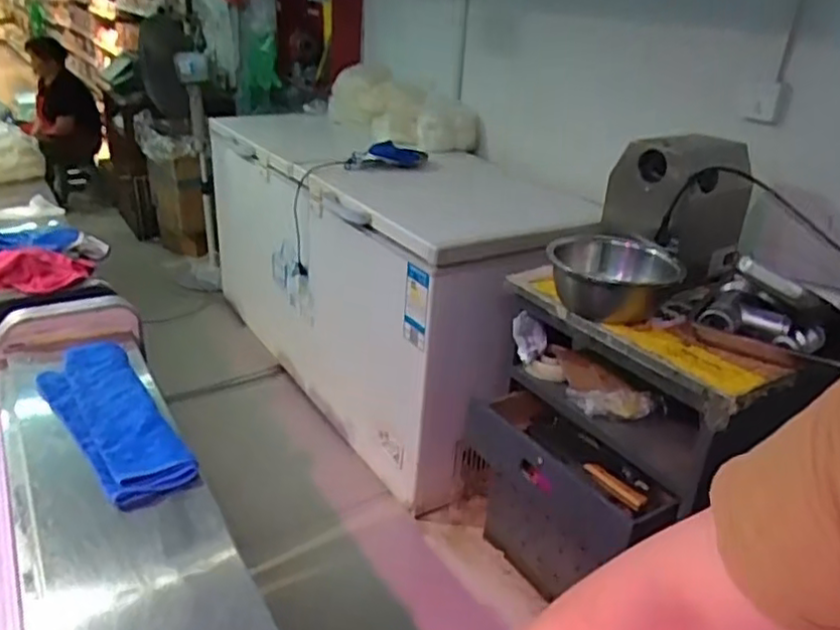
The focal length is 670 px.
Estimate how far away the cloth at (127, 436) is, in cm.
89.7
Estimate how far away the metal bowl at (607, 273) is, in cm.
143.7
